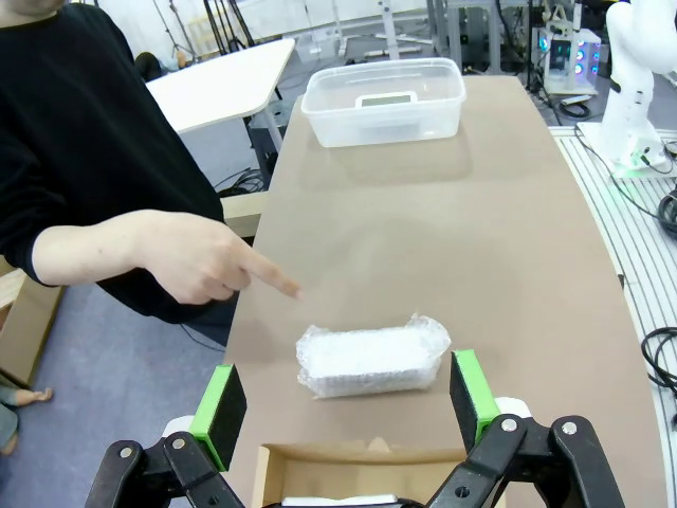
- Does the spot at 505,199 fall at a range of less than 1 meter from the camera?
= yep
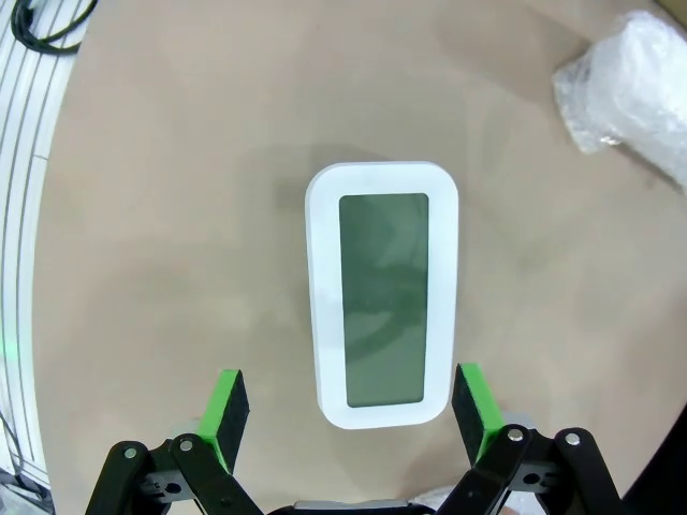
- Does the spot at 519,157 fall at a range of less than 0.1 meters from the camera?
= nope
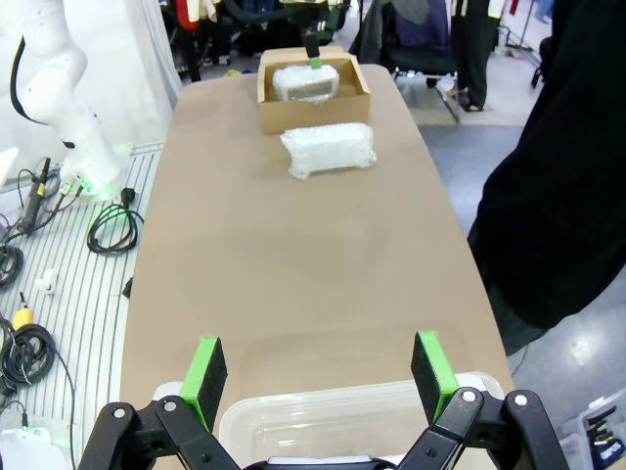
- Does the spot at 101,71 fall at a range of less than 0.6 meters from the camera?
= nope
